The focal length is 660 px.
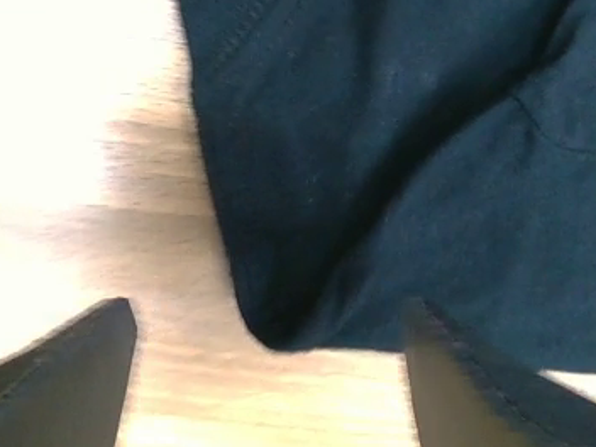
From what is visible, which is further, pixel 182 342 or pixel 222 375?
pixel 182 342

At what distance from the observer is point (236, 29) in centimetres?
14.8

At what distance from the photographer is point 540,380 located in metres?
0.097

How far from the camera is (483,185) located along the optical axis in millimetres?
167

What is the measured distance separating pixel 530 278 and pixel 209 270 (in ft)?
0.284

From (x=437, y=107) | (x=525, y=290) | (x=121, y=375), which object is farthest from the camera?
(x=525, y=290)

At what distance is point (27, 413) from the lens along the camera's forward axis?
0.086 metres

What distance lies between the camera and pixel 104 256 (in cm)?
17.1

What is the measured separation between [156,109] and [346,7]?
0.164ft

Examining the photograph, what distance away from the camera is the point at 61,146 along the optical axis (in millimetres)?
159

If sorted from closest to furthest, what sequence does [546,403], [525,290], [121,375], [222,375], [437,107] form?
[546,403], [222,375], [121,375], [437,107], [525,290]

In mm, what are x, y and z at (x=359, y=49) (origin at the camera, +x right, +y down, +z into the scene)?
(14, -40, 152)

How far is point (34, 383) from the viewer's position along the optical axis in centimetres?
9.5

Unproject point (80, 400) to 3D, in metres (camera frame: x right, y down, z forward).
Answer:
(-0.036, 0.029, 0.108)

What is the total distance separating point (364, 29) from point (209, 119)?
0.135 ft

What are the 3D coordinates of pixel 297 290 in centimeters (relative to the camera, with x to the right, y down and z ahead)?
(0.0, 1.8, 17.4)

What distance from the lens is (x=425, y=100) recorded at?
0.157 metres

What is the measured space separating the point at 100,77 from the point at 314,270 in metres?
0.070

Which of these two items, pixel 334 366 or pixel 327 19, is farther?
pixel 327 19

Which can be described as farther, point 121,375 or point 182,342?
point 182,342

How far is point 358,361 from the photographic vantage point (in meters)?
0.188

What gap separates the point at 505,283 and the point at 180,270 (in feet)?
0.287

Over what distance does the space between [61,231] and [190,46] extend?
5.8 cm
